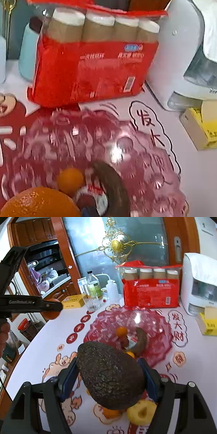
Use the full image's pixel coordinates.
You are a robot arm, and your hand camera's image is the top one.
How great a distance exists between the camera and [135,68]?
526mm

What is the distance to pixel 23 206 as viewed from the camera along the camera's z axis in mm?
91

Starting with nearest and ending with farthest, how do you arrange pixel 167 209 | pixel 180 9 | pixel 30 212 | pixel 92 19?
pixel 30 212 < pixel 167 209 < pixel 92 19 < pixel 180 9

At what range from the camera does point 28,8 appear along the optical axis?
1.661ft

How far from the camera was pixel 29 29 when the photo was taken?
1.472 feet

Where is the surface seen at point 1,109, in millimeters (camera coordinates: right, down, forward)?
(-206, -1, 428)

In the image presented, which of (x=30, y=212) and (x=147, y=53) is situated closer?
(x=30, y=212)

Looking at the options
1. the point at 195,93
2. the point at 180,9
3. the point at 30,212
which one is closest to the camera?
the point at 30,212

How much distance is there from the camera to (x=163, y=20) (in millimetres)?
555

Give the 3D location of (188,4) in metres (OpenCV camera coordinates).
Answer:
(0.191, -0.231, 0.466)

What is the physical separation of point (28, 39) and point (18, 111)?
15.0cm

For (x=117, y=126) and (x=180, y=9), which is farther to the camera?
(x=180, y=9)

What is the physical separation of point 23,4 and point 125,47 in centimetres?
25.7

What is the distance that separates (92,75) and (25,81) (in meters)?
0.162

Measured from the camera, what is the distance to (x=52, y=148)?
365 millimetres

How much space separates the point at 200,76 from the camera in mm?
549

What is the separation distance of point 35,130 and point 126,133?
0.162 m

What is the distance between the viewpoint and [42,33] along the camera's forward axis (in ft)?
1.258

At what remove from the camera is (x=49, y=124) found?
1.192 ft

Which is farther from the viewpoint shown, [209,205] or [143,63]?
[143,63]

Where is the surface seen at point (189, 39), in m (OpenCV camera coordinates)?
(0.185, -0.152, 0.484)

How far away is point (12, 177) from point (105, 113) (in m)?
0.200

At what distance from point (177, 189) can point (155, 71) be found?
0.327 meters
